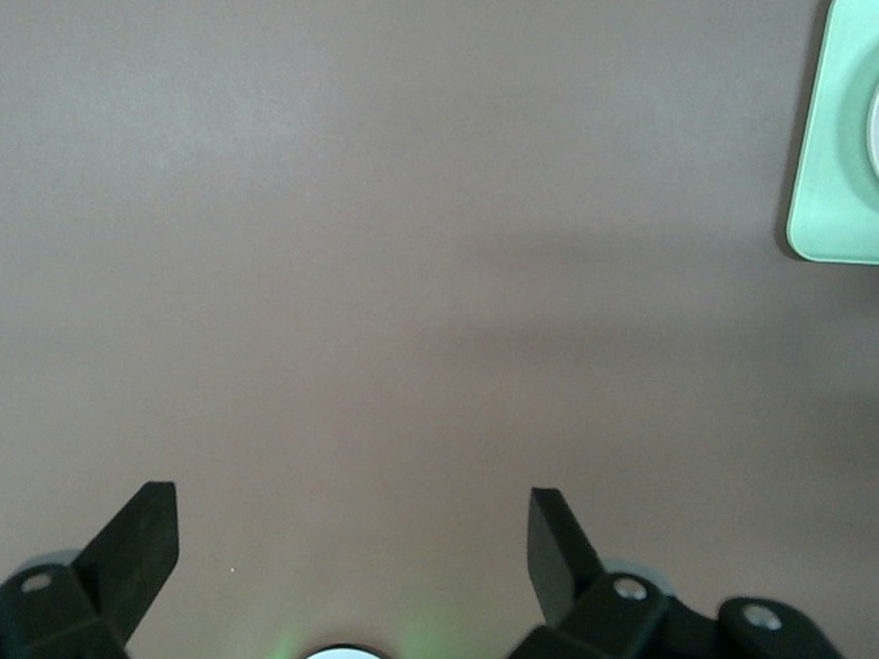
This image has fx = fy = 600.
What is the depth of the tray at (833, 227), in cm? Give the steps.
Real span ≈ 24.6 cm
Edge pixels: (833, 0), (833, 260)
Span in pixels = 260 - 0 = 260 px
Distance = focal length * real span / span in pixels = 600 * 24.6 / 260 = 56.8 cm
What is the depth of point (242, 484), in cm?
64.6
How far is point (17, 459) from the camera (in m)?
0.642
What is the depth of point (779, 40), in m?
0.562
